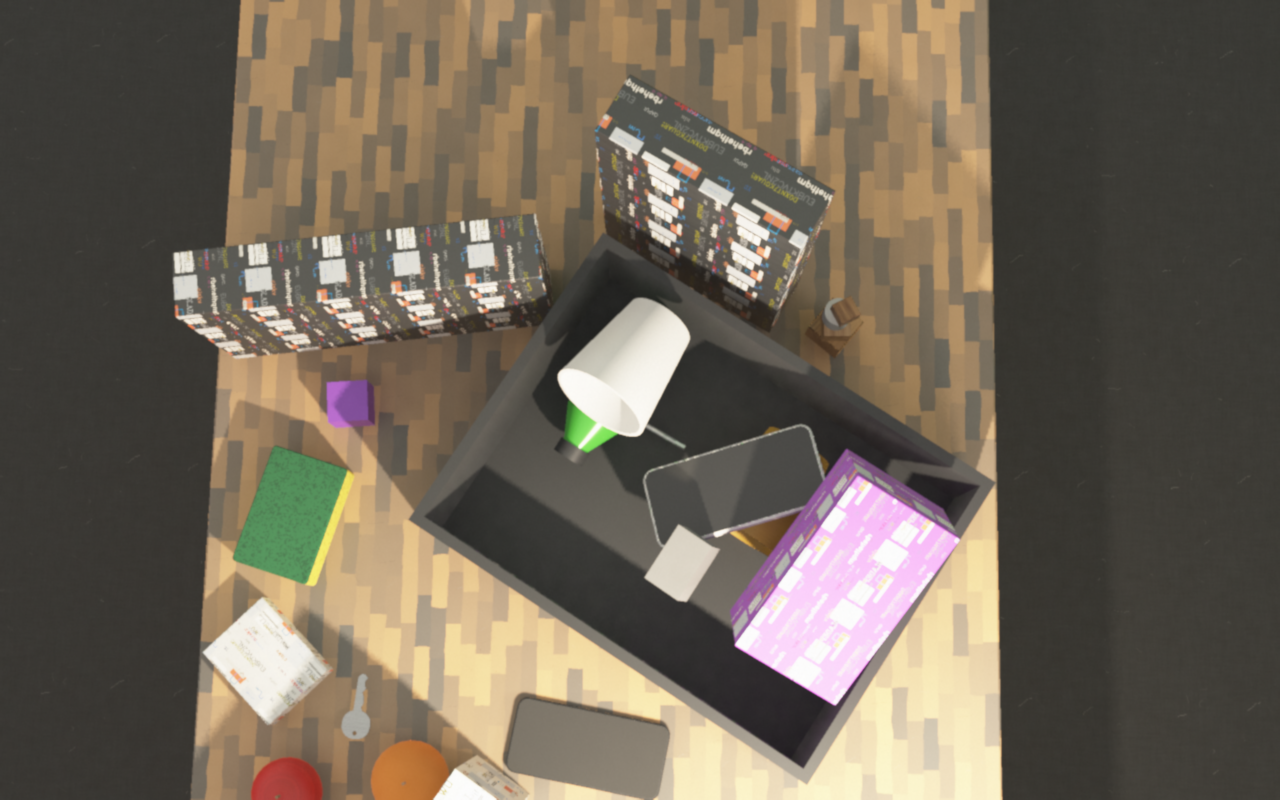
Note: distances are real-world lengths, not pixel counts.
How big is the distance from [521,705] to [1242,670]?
1324mm

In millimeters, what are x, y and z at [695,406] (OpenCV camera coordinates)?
(52, 6, 1448)

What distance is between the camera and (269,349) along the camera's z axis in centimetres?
143.6

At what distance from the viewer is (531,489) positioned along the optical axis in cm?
143.6

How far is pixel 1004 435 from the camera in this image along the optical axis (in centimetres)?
232.9

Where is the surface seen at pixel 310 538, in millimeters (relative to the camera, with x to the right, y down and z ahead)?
(-296, 124, 1394)

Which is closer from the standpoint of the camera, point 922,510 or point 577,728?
point 922,510

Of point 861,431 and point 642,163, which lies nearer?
point 642,163

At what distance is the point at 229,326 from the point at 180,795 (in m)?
1.17

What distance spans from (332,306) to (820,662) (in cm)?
50.0

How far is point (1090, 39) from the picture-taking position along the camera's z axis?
2.43m

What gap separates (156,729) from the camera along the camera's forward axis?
7.447 ft

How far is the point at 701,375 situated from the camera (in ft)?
4.76

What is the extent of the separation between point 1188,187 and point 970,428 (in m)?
1.14

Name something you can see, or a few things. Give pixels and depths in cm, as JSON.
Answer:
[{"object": "block", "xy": [845, 311], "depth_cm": 135.9}, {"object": "box", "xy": [268, 661], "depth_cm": 138.8}]

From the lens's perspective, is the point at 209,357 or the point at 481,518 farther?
the point at 209,357

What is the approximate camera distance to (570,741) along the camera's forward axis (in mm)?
1395

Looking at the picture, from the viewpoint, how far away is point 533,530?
1.43 metres
